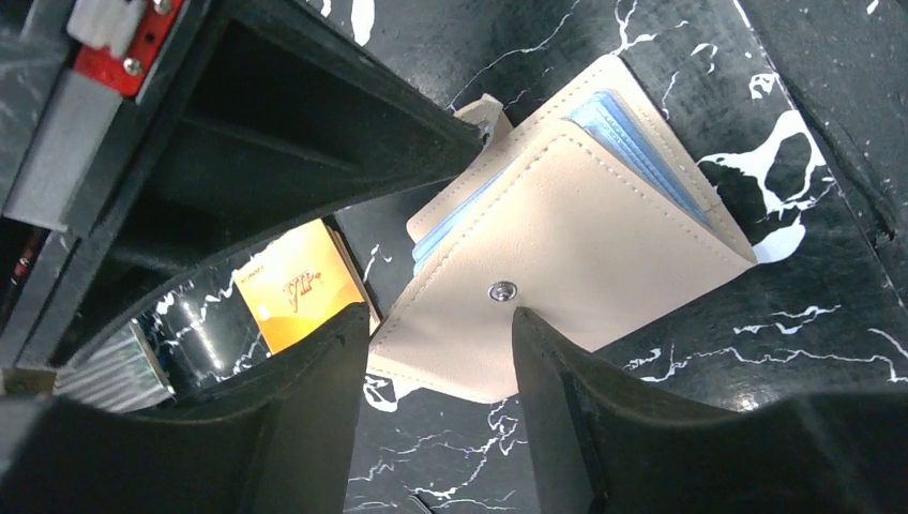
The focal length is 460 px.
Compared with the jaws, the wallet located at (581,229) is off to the right.
